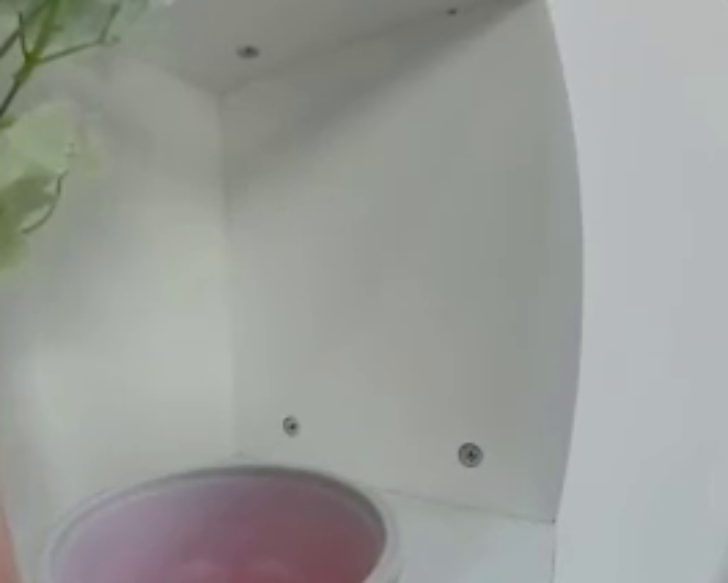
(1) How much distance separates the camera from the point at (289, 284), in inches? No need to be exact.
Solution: 12 inches.
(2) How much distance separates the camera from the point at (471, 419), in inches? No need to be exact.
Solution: 10 inches.
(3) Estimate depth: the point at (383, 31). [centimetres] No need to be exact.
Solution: 27 centimetres.
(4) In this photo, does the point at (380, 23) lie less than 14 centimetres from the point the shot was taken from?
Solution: No.
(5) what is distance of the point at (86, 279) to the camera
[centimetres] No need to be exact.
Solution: 20 centimetres.
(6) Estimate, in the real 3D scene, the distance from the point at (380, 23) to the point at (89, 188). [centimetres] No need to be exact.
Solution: 21 centimetres.
